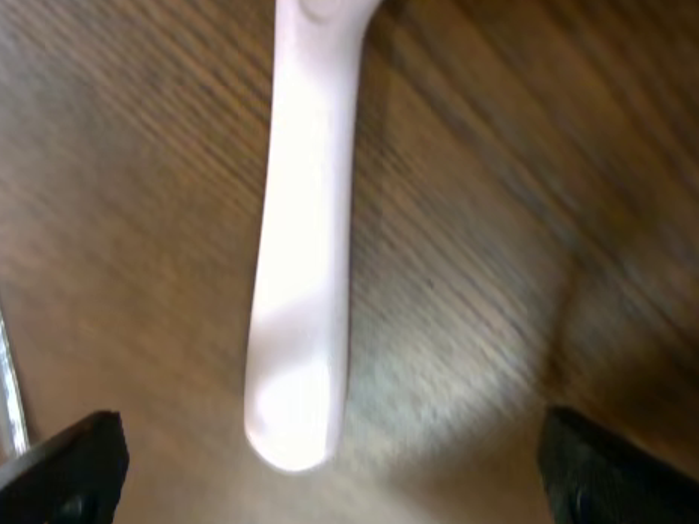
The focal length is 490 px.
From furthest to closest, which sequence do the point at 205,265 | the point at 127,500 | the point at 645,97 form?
1. the point at 127,500
2. the point at 205,265
3. the point at 645,97

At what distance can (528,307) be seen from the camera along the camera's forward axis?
0.091 metres

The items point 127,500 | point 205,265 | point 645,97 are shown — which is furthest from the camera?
point 127,500

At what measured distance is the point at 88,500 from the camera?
0.081m

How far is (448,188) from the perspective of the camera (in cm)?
8.0

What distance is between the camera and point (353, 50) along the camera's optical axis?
0.070m

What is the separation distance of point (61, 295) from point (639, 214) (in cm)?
11.0

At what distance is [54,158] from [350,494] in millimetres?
103

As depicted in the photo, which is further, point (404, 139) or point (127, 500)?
point (127, 500)

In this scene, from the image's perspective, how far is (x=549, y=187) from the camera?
0.078m

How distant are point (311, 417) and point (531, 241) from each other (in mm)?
58

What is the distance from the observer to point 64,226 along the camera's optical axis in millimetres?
92

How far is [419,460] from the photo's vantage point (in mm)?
116

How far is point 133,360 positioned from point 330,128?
0.232 ft

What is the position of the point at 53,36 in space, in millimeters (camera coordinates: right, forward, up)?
(-46, 73, 35)

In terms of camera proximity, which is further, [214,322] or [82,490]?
[214,322]

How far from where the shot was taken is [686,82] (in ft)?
0.225

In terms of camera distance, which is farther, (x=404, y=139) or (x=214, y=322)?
(x=214, y=322)

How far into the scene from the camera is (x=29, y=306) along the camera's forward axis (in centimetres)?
10.3

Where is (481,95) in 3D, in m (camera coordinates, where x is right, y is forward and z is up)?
(0.019, 0.072, 0.024)

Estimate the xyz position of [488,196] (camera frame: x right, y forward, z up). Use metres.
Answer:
(0.023, 0.080, 0.011)

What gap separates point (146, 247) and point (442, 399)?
0.223ft

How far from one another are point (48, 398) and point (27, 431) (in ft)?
0.059
